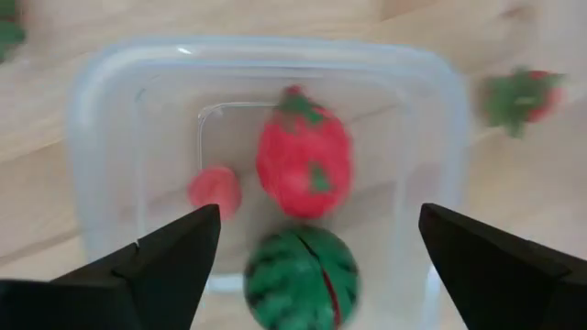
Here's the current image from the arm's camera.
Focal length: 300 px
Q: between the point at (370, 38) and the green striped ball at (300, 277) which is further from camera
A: the point at (370, 38)
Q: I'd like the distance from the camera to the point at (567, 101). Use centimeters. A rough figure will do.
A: 21 cm
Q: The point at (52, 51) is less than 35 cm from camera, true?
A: yes
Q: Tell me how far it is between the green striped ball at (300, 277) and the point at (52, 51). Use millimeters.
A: 166 mm
